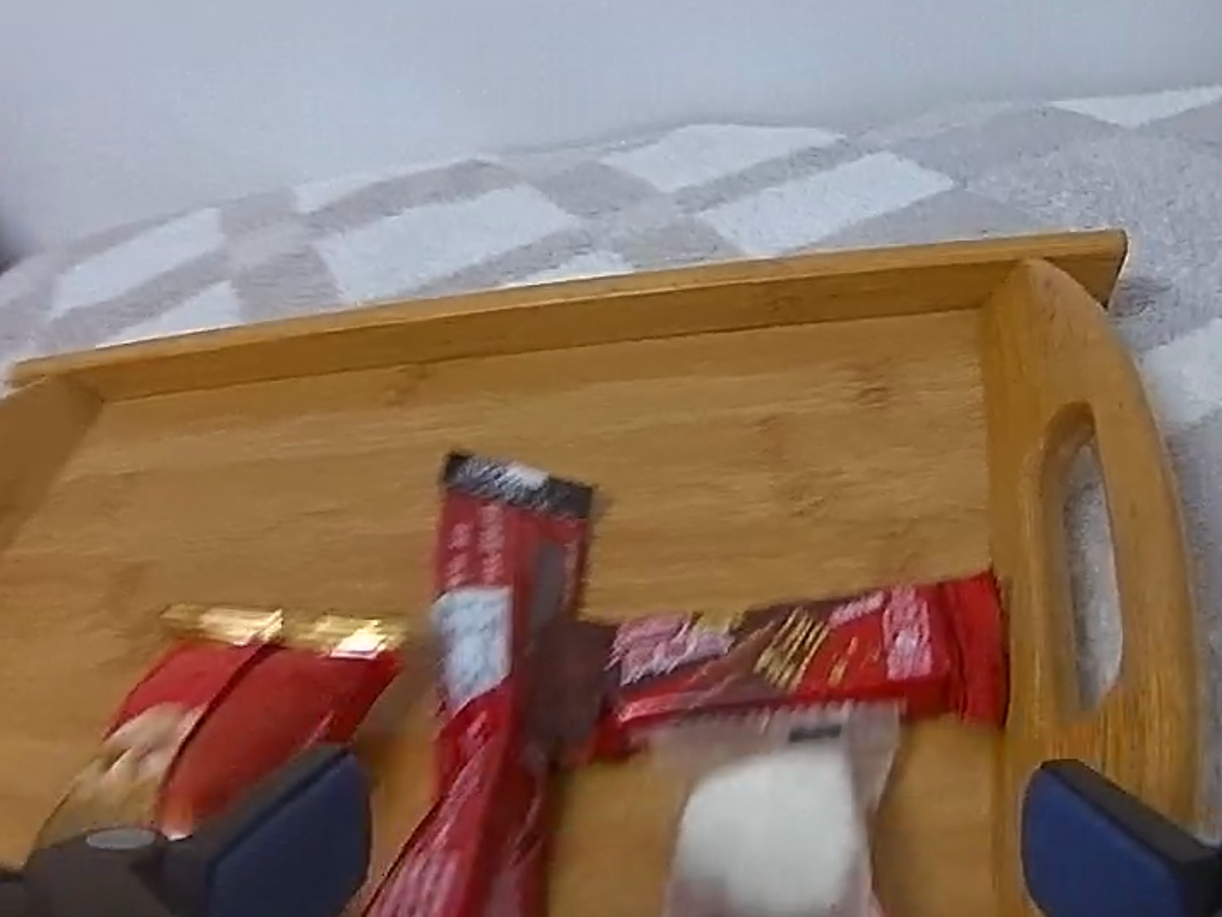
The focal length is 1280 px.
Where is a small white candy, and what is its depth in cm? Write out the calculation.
Location: (766, 833)
Opposite edges: (675, 865), (861, 816)
Size in the image = √((861 - 675)² + (865 - 816)²) = 192 px
Physical size ≈ 3.3 cm
Distance = focal length × physical size / size in the image = 1280 × 3.3 / 192 = 22.0 cm
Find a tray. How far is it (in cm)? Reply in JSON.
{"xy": [871, 414], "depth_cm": 32.3}
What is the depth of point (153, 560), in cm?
34.0
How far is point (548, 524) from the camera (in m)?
0.298
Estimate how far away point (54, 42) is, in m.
0.589
